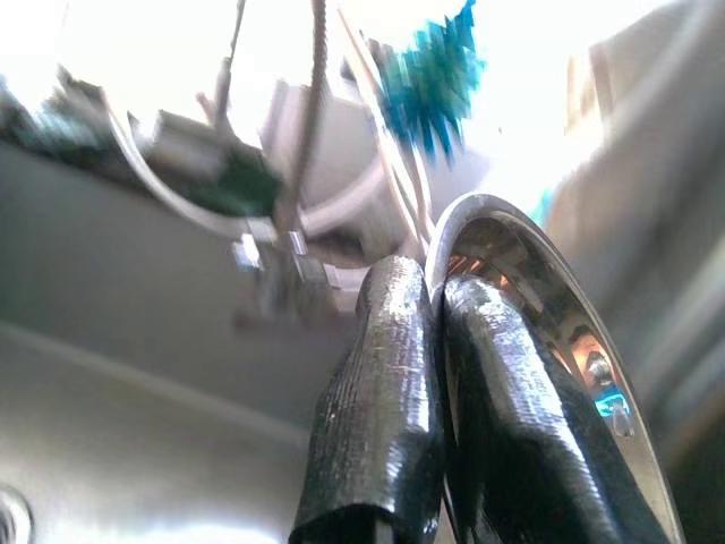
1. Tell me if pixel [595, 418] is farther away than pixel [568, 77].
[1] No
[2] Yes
1
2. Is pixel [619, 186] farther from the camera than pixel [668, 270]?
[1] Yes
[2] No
1
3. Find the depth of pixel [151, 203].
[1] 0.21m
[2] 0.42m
2
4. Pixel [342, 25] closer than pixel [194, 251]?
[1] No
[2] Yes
2
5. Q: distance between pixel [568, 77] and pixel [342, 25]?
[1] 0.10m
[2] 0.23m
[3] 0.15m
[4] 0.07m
3
